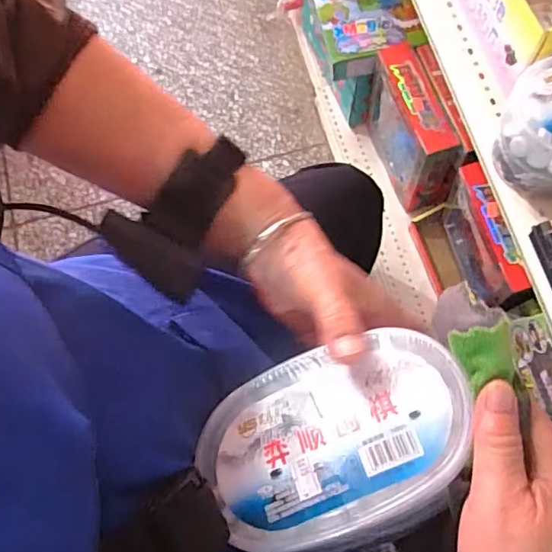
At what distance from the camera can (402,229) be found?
954 millimetres

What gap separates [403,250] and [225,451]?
0.720 metres

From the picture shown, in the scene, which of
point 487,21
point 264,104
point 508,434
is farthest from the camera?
point 264,104

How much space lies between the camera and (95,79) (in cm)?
31.4

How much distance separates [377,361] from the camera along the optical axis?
0.958 feet

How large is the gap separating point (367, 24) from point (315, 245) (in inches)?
26.71

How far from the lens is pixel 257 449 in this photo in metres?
0.294

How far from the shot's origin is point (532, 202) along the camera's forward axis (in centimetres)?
48.0

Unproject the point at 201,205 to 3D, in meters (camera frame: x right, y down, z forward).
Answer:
(-0.045, -0.042, 0.335)

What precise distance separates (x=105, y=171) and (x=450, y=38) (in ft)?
1.312

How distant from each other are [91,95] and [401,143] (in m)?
0.728

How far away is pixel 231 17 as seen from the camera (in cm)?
130.7

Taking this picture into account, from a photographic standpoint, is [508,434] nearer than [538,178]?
Yes

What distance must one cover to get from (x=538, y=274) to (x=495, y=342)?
24.9 cm

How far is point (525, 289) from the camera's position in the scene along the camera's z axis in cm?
70.5

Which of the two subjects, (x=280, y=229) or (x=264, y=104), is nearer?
(x=280, y=229)

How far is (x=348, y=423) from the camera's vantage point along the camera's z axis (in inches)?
11.03

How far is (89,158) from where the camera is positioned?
334 mm

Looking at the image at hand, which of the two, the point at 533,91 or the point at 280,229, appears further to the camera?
the point at 533,91

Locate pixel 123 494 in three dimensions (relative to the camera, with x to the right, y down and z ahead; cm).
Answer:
(-6.8, 9.8, 24.6)

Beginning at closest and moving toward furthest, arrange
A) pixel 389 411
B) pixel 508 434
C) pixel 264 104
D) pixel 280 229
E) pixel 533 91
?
pixel 508 434 < pixel 389 411 < pixel 280 229 < pixel 533 91 < pixel 264 104

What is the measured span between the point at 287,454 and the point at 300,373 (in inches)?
1.75

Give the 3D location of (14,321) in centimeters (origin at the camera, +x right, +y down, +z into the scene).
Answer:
(-8.8, 1.6, 18.9)
